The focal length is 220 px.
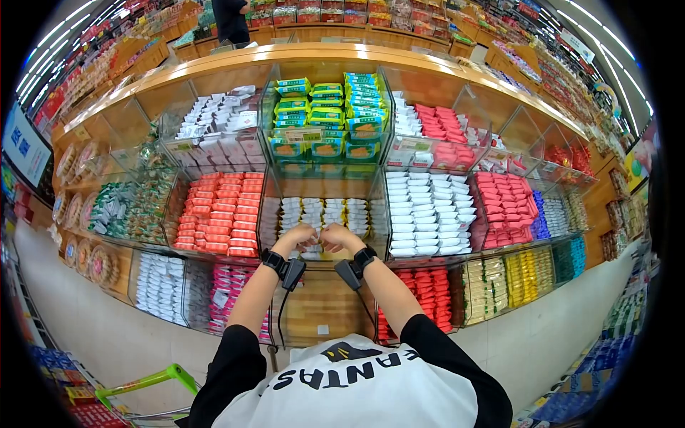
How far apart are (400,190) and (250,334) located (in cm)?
47.7

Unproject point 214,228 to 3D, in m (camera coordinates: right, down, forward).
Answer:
(-0.288, 0.061, 0.483)

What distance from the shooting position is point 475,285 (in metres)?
0.595

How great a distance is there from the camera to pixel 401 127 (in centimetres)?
52.6

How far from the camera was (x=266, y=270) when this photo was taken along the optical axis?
0.405 m

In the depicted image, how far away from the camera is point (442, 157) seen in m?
0.552

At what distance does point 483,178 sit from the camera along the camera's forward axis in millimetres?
541

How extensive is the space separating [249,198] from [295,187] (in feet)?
0.673

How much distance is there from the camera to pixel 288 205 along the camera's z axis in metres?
0.697

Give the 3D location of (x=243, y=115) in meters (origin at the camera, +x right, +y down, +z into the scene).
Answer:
(-0.212, -0.212, 0.468)

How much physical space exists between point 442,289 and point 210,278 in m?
0.839

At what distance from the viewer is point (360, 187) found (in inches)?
29.01

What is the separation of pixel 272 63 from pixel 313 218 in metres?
0.481

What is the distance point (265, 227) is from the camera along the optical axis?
650 millimetres

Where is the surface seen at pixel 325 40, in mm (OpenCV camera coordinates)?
(-23, -648, 696)

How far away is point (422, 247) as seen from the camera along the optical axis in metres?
0.488

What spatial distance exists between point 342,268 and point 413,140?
1.088 ft

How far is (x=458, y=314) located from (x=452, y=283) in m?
0.118
